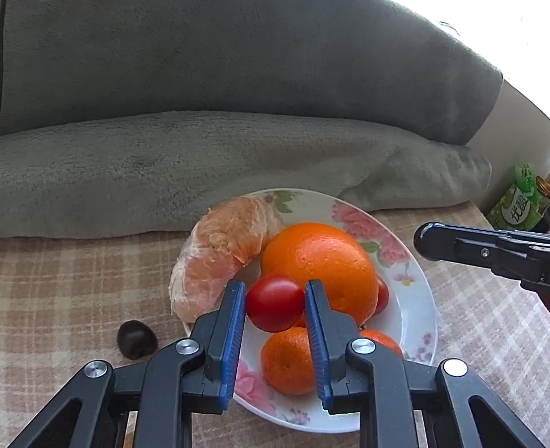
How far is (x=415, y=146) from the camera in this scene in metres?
0.297

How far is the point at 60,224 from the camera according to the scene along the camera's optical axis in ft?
0.566

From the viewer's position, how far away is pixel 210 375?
0.075m

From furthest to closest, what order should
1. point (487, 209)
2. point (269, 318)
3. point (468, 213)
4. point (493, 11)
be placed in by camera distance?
point (493, 11) > point (487, 209) > point (468, 213) > point (269, 318)

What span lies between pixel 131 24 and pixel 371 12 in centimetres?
17.8

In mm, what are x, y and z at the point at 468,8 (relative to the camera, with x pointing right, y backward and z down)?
(940, -972, -1018)

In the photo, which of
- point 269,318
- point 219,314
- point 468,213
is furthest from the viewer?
point 468,213

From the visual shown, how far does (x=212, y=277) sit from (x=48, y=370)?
0.398ft

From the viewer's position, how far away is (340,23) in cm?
19.3

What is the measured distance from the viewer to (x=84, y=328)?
0.156 m

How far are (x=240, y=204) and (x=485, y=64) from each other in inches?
13.45

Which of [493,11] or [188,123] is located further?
[493,11]

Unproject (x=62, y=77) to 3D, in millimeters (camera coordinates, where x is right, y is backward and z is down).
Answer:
(-140, -148, -94)

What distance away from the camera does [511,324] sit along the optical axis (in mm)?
255

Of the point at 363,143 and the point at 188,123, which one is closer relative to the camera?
the point at 188,123

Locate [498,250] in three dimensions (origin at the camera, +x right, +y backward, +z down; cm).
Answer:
(11.3, -12.4, 1.5)

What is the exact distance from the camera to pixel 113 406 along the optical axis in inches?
2.50

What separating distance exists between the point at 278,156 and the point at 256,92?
0.054 meters

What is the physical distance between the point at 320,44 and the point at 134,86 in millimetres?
141

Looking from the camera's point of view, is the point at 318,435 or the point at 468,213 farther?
the point at 468,213

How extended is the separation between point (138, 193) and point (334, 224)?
0.153 m

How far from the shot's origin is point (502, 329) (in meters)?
0.247

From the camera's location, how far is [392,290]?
0.223 m
